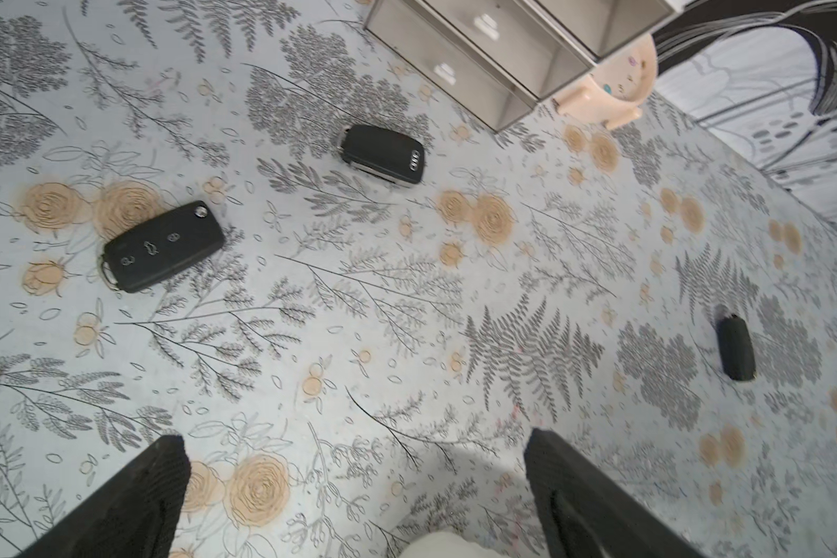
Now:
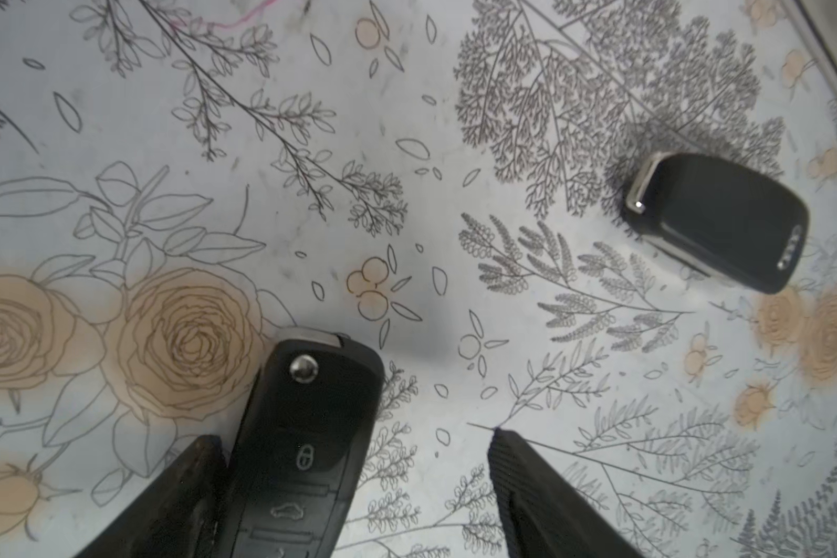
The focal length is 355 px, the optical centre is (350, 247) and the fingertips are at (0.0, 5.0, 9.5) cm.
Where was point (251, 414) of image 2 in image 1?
[166, 227]
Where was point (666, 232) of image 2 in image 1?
[352, 157]
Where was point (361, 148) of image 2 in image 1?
[205, 132]
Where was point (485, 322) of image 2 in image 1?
[276, 206]
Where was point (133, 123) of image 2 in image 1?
[106, 126]
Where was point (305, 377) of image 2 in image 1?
[201, 214]
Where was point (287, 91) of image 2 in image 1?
[170, 112]
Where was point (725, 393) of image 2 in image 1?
[431, 247]
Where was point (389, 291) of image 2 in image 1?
[224, 191]
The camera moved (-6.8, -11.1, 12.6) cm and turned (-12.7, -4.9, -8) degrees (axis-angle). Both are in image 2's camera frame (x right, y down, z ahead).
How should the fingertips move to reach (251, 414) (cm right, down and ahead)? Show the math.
Same point in image 1: (166, 227)
Lens distortion: small
With the camera's turn undone = (166, 227) rotated by (12.7, 4.9, 8) degrees = (206, 124)
Disparity in y = 124 − 414 = -290 px
Pixels from centre = 124 − 247 = -123 px
Depth = (focal length × move down − pixels from centre × move ahead) ÷ disparity = (355 × (-11.1) − (-123) × 12.6) ÷ (-290) = (-3940.5 − (-1549.8)) ÷ (-290) = -2390.7 ÷ (-290) = 8.2 cm
Right of the camera ≈ -2.3 cm
Down from the camera ≈ 3.6 cm
From the fingertips = (right, down, depth) − fingertips = (-2.3, 3.6, 8.2) − (0.0, 5.0, 9.5) = (-2.3, -1.4, -1.3) cm
Between the fingers? no
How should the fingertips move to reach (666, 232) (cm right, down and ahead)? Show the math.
Same point in image 1: (352, 157)
Lens distortion: small
With the camera's turn undone = (352, 157) rotated by (12.7, 4.9, 8) degrees = (404, 70)
Disparity in x = 404 − 666 = -262 px
Pixels from centre = 404 − 350 = 54 px
Depth = (focal length × move right − pixels from centre × move ahead) ÷ disparity = (355 × (-6.8) − 54 × 12.6) ÷ (-262) = (-2414 − 680.4) ÷ (-262) = -3094.4 ÷ (-262) = 11.8 cm
Right of the camera = (x − centre x) × depth ÷ focal length = (666 − 350) × 11.8 ÷ 355 = 10.5 cm
Down from the camera = (y − centre y) × depth ÷ focal length = (232 − 247) × 11.8 ÷ 355 = -0.5 cm
From the fingertips = (right, down, depth) − fingertips = (10.5, -0.5, 11.8) − (0.0, 5.0, 9.5) = (10.5, -5.5, 2.3) cm
Between the fingers? no
